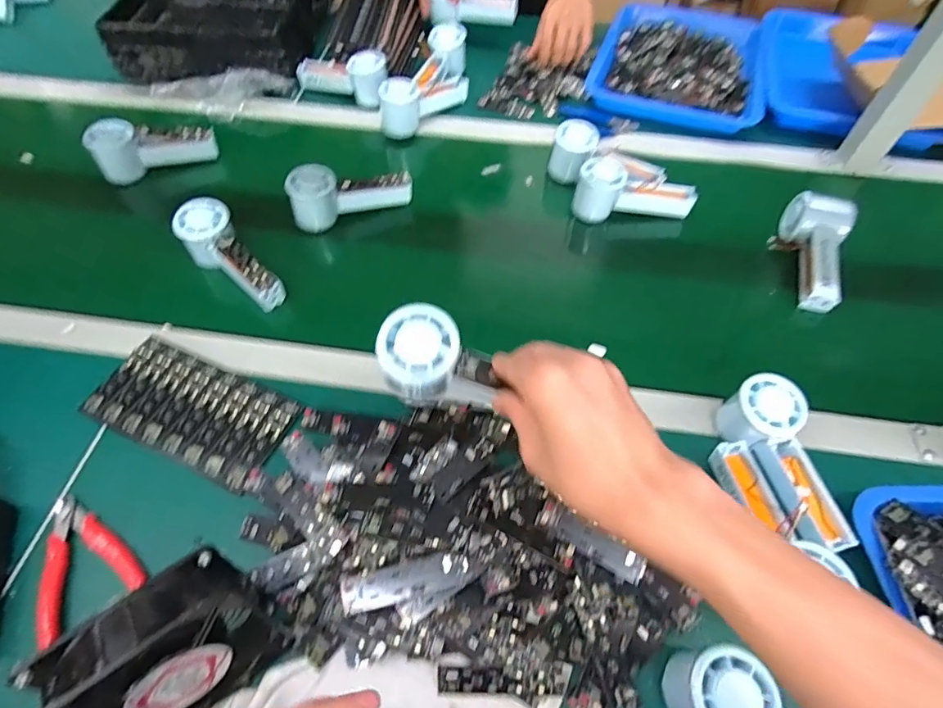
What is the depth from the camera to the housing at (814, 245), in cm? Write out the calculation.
Edge pixels: (821, 194), (799, 309)
True size parallel to the image plane ≈ 13.9 cm
Size in pixels = sqrt((821 - 799)^2 + (309 - 194)^2) = 117 px
Focal length ≈ 510 px
Distance = focal length * true size / size in pixels = 510 * 13.9 / 117 = 60.6 cm
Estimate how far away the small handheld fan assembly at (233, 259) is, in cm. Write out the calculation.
Edge pixels: (187, 200), (268, 312)
True size parallel to the image plane ≈ 16.0 cm
Size in pixels = sqrt((268 - 187)^2 + (312 - 200)^2) = 138 px
Distance = focal length * true size / size in pixels = 510 * 16.0 / 138 = 59.1 cm
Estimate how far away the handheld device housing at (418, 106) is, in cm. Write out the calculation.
Edge pixels: (379, 98), (467, 98)
True size parallel to the image plane ≈ 13.1 cm
Size in pixels = 467 - 379 = 88 px
Distance = focal length * true size / size in pixels = 510 * 13.1 / 88 = 75.9 cm
